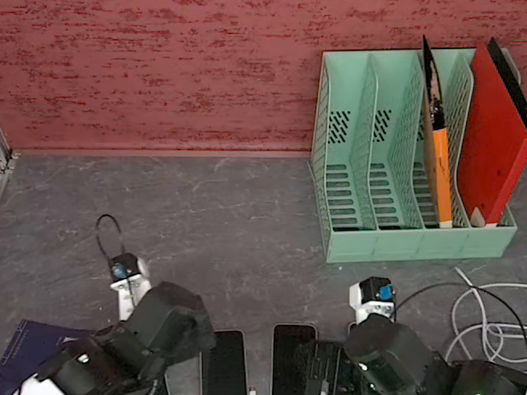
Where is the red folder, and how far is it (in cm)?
(498, 133), 93.0 cm
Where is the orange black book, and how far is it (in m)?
(439, 163), 0.893 m
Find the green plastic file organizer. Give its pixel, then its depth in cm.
(376, 198), 115.5 cm
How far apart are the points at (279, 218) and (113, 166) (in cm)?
37.0
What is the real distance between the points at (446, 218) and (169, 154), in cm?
58.5
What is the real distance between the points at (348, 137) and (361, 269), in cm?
27.9
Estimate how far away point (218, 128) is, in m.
1.223
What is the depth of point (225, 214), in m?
1.138
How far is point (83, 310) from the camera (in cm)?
99.6
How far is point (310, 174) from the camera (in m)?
1.196
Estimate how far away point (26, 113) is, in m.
1.191
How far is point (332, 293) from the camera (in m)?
1.028
